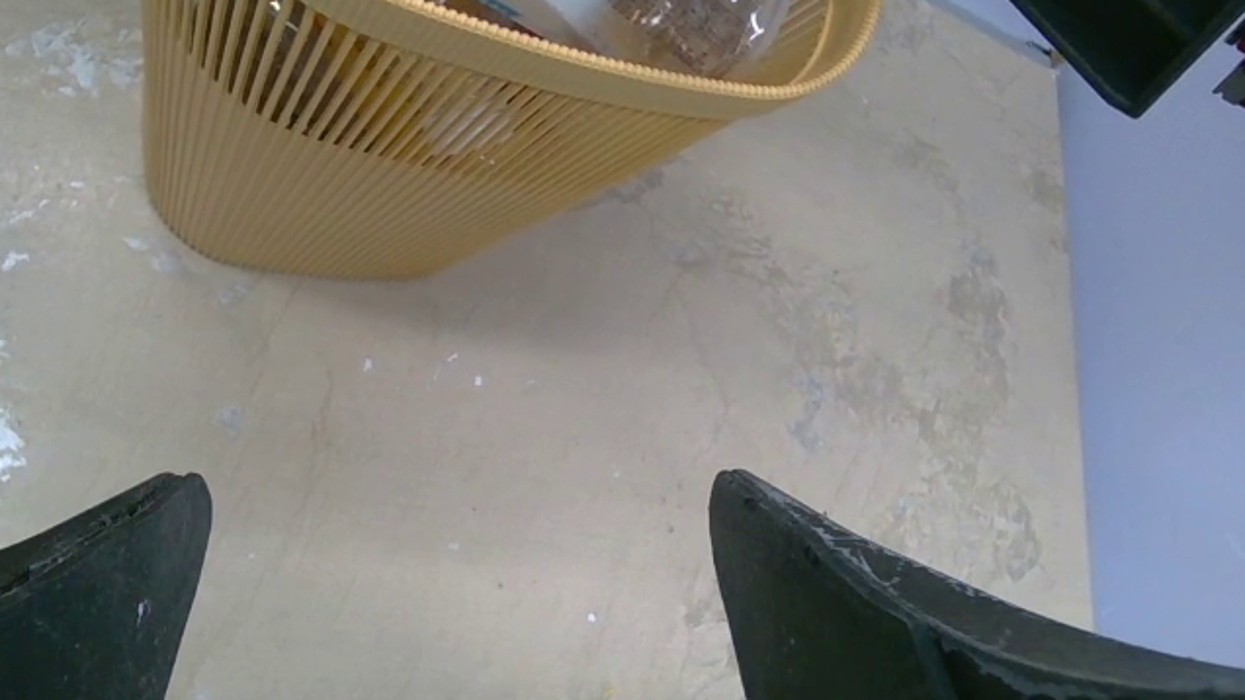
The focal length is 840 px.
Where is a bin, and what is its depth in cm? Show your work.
Position in the image: (374, 128)
Edges: (145, 65), (769, 111)
Size in the image = √((769 − 145)² + (111 − 65)²) = 626 px
True size ≈ 22.7 cm
Depth = focal length × true size / size in the image = 840 × 22.7 / 626 = 30.5 cm
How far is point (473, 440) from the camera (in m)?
0.516
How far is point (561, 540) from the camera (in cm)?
52.9
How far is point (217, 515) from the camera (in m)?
0.444
